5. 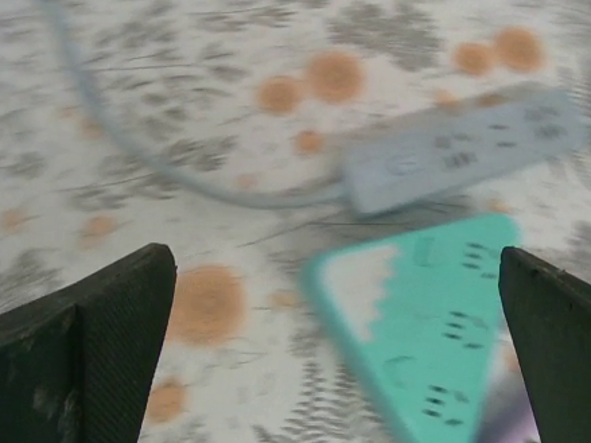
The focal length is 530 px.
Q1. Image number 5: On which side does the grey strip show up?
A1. Right

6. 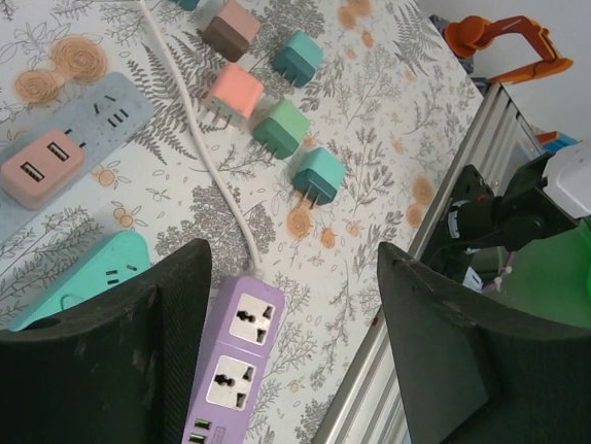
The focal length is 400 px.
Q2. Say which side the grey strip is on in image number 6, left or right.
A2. Left

